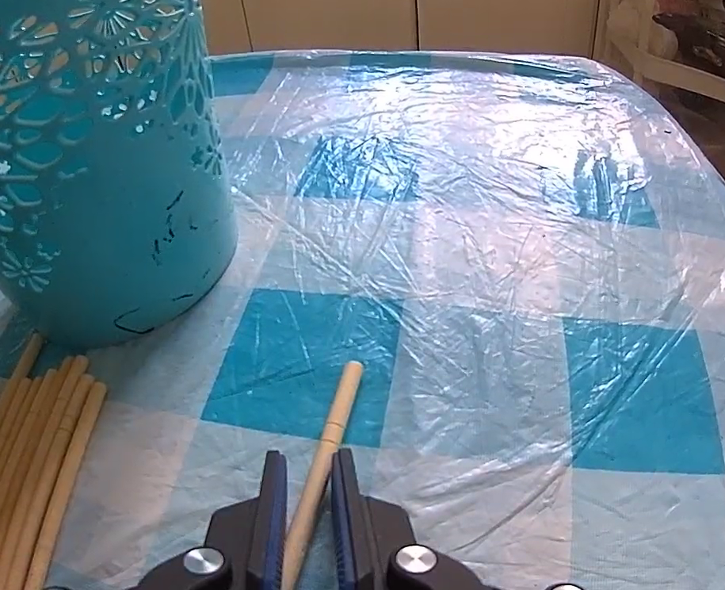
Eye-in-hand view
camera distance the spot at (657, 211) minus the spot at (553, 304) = 32 millimeters.
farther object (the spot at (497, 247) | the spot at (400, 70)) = The spot at (400, 70).
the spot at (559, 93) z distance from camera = 273 millimeters.
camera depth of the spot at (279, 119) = 263 millimeters.
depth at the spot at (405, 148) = 234 millimeters.
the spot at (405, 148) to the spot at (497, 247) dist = 80 millimeters.
